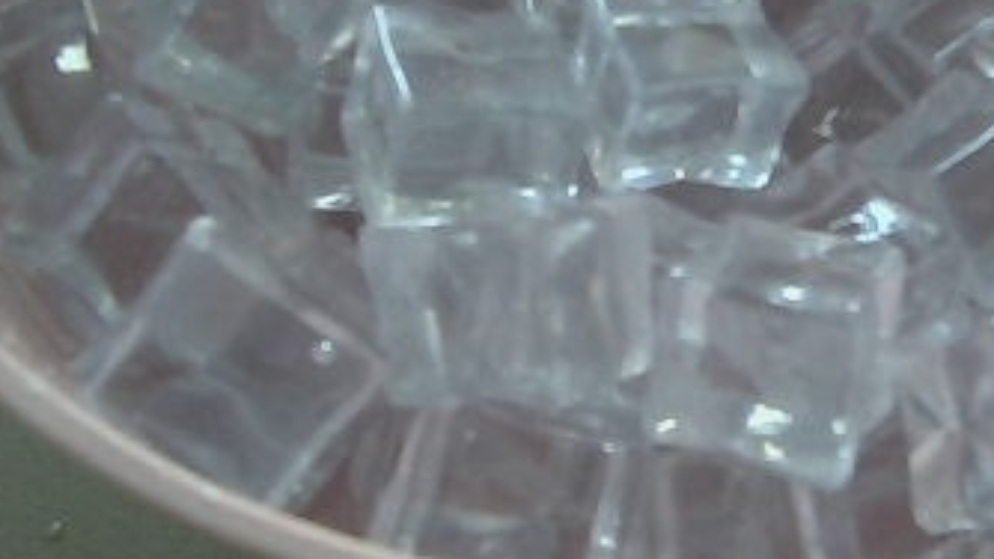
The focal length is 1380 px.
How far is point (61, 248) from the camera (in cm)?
15.0
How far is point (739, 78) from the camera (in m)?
0.177
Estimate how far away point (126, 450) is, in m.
0.110
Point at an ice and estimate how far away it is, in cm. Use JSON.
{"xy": [694, 90], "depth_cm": 17.5}
